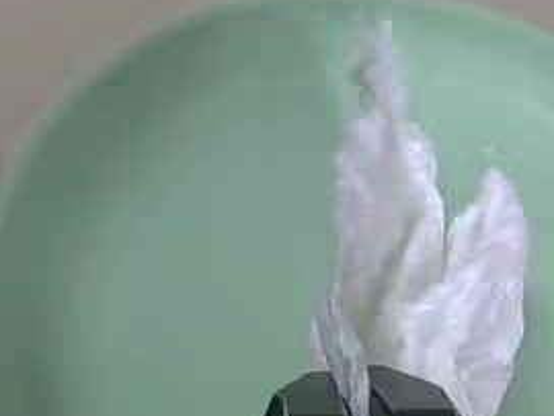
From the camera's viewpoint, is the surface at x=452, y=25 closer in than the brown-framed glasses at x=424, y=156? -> This photo doesn't show any brown-framed glasses.
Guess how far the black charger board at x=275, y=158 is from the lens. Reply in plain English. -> I don't see a black charger board.
Tell me how far into the scene the surface at x=239, y=240 sits, measured from the camera. Reply in plain English. -> 179 millimetres.
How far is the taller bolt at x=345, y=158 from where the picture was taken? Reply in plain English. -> I don't see any taller bolt in this image.
How far is the crumpled tissue at x=421, y=275 from me, looking through this camera? Reply in plain English. -> It's 119 millimetres away.
